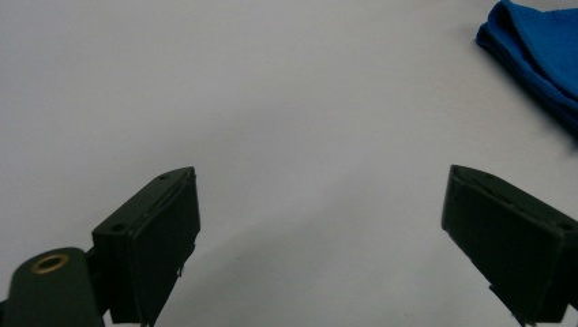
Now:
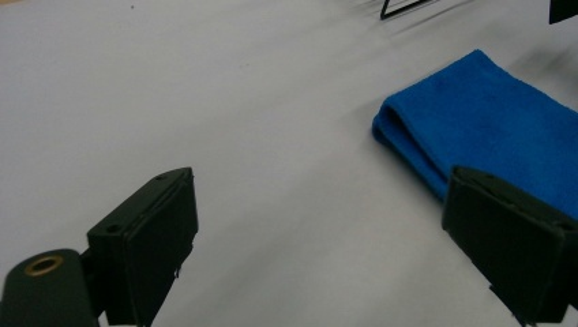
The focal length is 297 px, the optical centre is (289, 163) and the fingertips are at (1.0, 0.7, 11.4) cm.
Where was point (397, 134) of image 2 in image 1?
[506, 35]
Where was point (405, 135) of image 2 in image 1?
[514, 37]
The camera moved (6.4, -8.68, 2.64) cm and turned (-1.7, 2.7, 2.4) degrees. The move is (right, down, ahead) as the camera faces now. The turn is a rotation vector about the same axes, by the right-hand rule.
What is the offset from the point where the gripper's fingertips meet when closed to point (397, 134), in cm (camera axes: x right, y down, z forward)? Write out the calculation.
In image 1: (506, 35)
Lens distortion: small
Without the rotation = (506, 35) rotated by (1.7, -2.7, -2.4) degrees = (482, 20)
Shift in y = 20 − 134 = -114 px
Pixels from centre = 20 − 163 = -143 px
Depth = (focal length × move down − pixels from centre × move ahead) ÷ shift = (297 × (-8.68) − (-143) × 2.64) ÷ (-114) = (-2577.96 − (-377.52)) ÷ (-114) = -2200.44 ÷ (-114) = 19.3 cm
Right of the camera = (x − centre x) × depth ÷ focal length = (397 − 289) × 19.3 ÷ 297 = 7.0 cm
Down from the camera = (y − centre y) × depth ÷ focal length = (134 − 163) × 19.3 ÷ 297 = -1.9 cm
From the fingertips = (right, down, depth) − fingertips = (7.0, -1.9, 19.3) − (1.0, 0.7, 11.4) = (6.0, -2.6, 7.9) cm
Would closing now pinch that exact spot? no
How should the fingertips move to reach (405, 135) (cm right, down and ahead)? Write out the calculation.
In image 1: (514, 37)
Lens distortion: small
Without the rotation = (514, 37) rotated by (1.7, -2.7, -2.4) degrees = (490, 22)
Shift in y = 22 − 135 = -113 px
Pixels from centre = 22 − 163 = -141 px
Depth = (focal length × move down − pixels from centre × move ahead) ÷ shift = (297 × (-8.68) − (-141) × 2.64) ÷ (-113) = (-2577.96 − (-372.24)) ÷ (-113) = -2205.72 ÷ (-113) = 19.5 cm
Right of the camera = (x − centre x) × depth ÷ focal length = (405 − 289) × 19.5 ÷ 297 = 7.6 cm
Down from the camera = (y − centre y) × depth ÷ focal length = (135 − 163) × 19.5 ÷ 297 = -1.8 cm
From the fingertips = (right, down, depth) − fingertips = (7.6, -1.8, 19.5) − (1.0, 0.7, 11.4) = (6.6, -2.5, 8.1) cm
Would closing now pinch that exact spot? no
